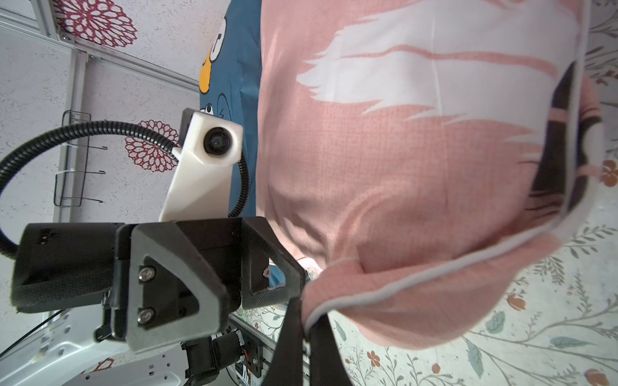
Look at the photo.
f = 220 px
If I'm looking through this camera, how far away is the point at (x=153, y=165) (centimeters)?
73.7 cm

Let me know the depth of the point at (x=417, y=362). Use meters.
0.253 m

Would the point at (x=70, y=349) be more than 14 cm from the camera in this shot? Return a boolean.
true

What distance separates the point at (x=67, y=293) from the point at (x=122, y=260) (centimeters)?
6.1 cm

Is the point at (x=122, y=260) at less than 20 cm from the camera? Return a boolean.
true

